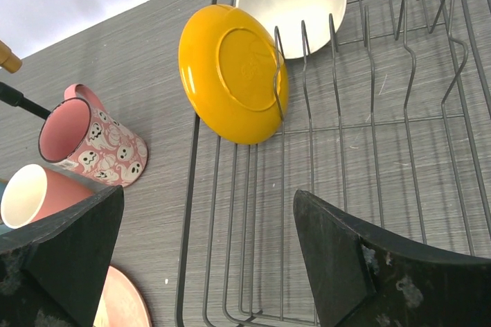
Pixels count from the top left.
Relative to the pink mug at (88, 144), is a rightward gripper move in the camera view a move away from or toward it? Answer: away from
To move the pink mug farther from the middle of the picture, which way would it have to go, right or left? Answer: left
